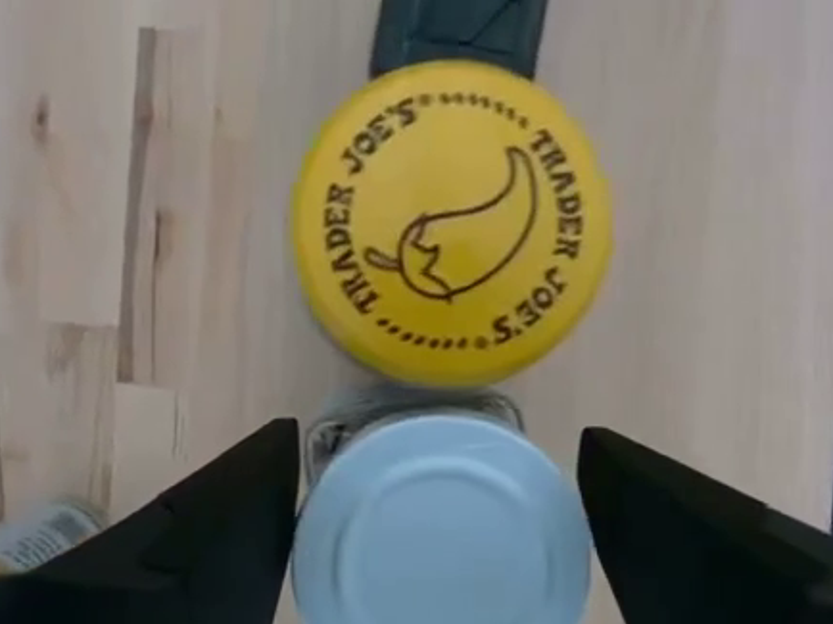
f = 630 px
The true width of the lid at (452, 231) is 4.7cm.
